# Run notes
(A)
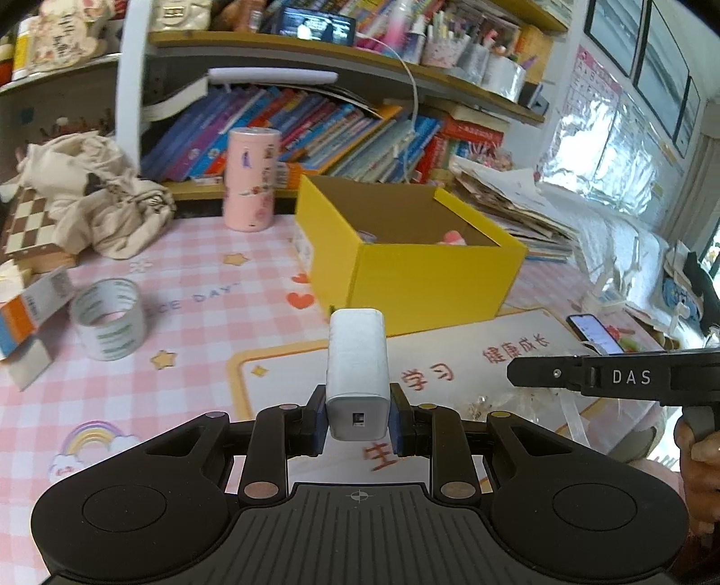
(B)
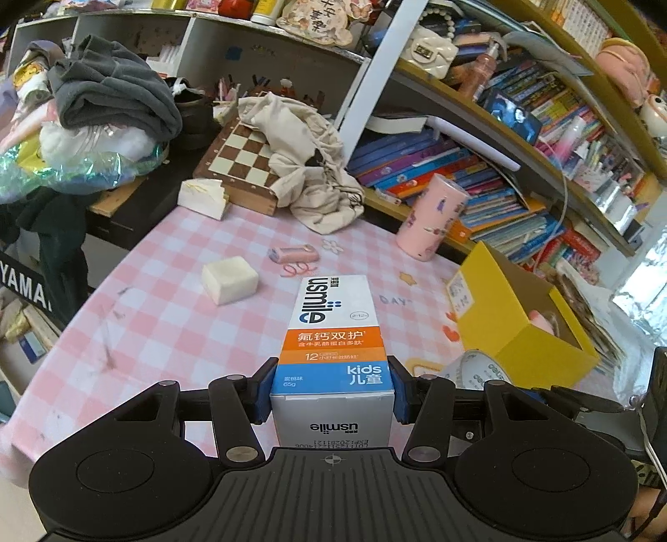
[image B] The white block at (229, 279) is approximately 6cm in width.
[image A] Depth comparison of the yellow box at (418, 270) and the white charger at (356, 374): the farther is the yellow box.
